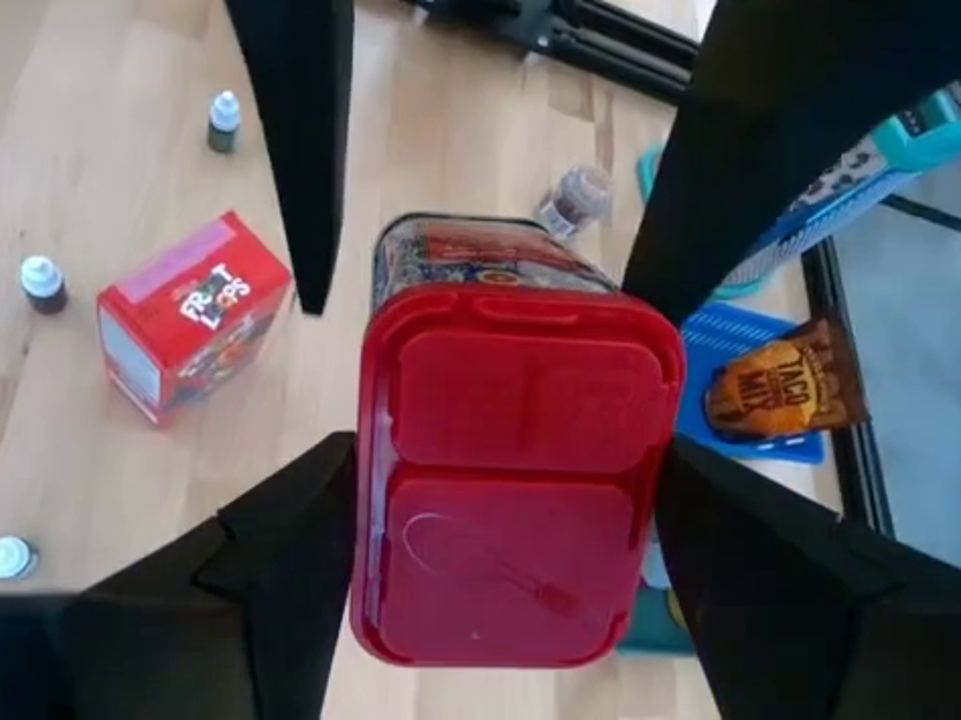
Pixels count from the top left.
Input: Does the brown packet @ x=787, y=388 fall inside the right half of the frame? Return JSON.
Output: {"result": "yes"}
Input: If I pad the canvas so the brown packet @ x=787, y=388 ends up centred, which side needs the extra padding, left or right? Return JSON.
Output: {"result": "right"}
